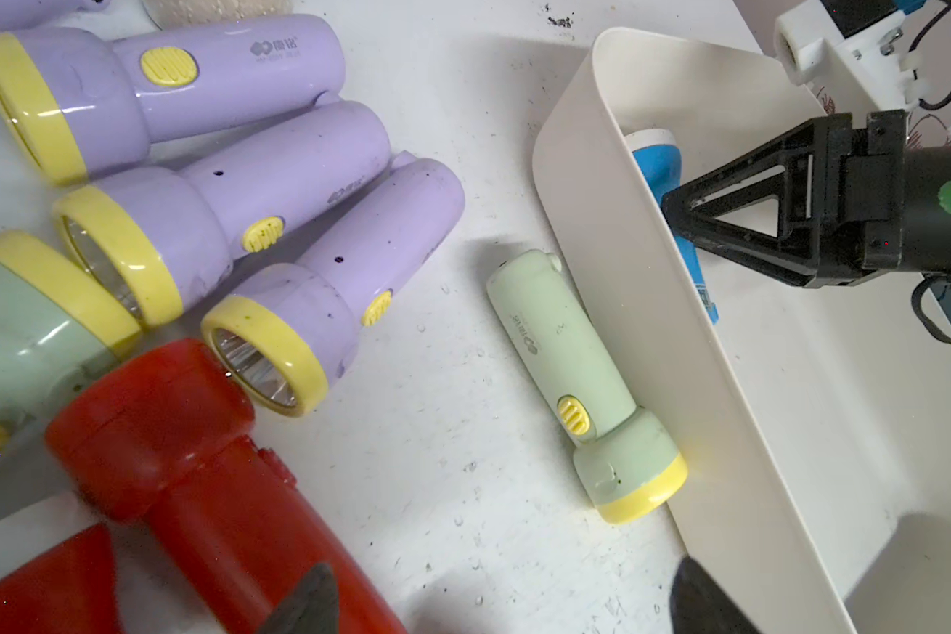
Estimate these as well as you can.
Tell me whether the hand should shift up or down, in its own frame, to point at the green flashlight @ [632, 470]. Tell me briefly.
Move down.
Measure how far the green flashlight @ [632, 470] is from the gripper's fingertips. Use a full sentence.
The Euclidean distance from the gripper fingertips to the green flashlight @ [632, 470] is 0.126 metres.
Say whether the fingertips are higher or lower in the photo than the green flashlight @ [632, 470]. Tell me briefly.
In the photo, the fingertips appear lower than the green flashlight @ [632, 470].
